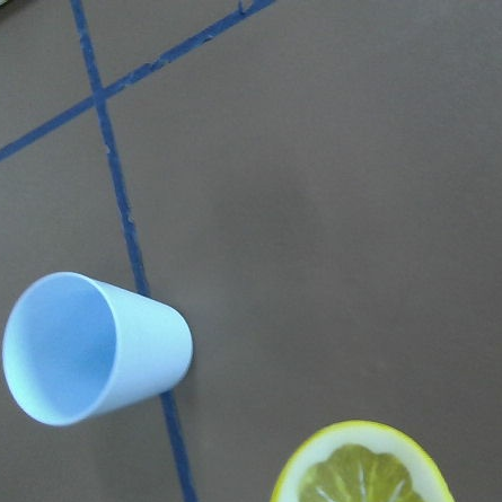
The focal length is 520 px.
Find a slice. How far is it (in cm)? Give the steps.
Location: (358, 482)
Edge pixels: (278, 481), (443, 481)
Size in pixels = 443 − 278 = 165 px
True size ≈ 4.1 cm
Depth = focal length × true size ÷ size in pixels = 520 × 4.1 ÷ 165 = 12.9 cm
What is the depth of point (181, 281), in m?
0.347
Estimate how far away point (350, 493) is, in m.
0.128
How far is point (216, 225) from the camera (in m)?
0.344
